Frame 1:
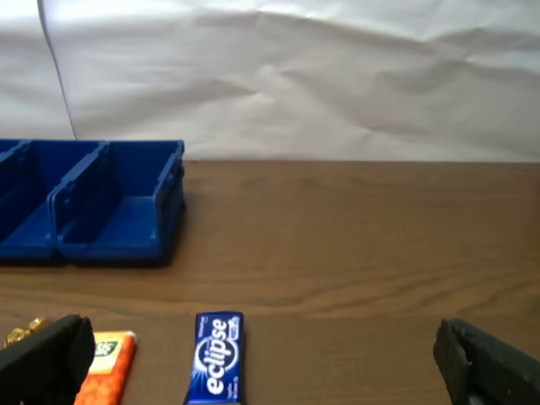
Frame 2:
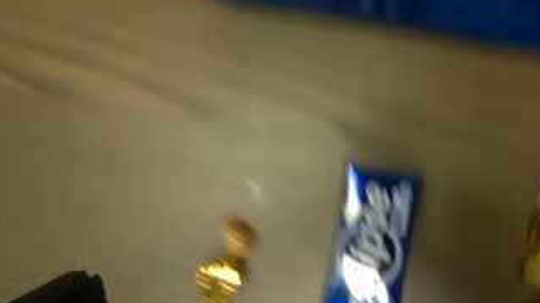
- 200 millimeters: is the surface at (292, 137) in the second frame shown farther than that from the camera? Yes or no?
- Yes
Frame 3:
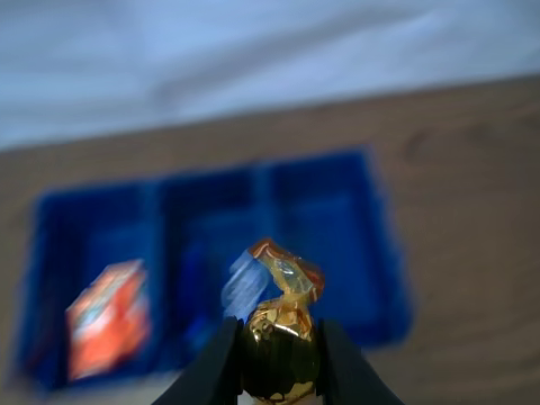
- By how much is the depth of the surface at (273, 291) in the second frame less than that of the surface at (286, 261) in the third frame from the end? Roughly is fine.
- 85 millimeters
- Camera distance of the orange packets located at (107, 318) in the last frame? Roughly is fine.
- 328 millimeters
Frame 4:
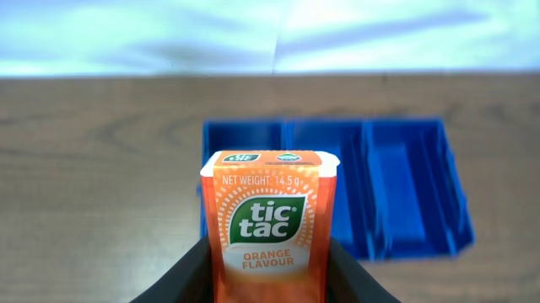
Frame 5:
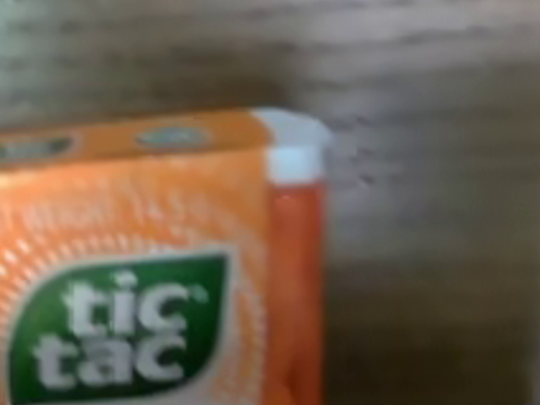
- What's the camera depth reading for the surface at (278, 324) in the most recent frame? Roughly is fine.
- 81 millimeters
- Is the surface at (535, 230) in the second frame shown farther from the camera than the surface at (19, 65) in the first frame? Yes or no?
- No
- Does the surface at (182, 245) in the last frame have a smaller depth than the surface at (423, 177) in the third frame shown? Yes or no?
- Yes
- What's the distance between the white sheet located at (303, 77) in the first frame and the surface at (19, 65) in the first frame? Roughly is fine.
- 420 millimeters
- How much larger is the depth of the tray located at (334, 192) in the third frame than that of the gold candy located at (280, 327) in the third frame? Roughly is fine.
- 311 millimeters
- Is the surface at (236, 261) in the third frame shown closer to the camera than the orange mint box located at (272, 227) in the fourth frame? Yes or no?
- No
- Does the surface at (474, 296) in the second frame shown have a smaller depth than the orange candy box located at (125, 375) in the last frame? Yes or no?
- No
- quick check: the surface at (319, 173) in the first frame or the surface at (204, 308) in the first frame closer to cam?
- The surface at (204, 308) in the first frame
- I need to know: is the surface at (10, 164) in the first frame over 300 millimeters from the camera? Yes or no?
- Yes
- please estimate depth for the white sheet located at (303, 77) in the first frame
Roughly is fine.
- 559 millimeters
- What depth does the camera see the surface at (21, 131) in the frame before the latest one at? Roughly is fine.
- 391 millimeters
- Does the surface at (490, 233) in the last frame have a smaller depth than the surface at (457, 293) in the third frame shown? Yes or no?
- Yes
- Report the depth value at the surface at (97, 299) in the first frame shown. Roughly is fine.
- 339 millimeters
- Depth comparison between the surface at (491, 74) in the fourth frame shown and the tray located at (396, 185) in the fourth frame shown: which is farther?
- The surface at (491, 74) in the fourth frame shown
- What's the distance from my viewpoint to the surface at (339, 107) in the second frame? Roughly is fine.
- 307 millimeters
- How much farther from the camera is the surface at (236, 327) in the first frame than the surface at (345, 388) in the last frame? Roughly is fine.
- 186 millimeters
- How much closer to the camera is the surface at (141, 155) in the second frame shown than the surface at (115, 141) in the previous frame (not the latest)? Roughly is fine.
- 65 millimeters
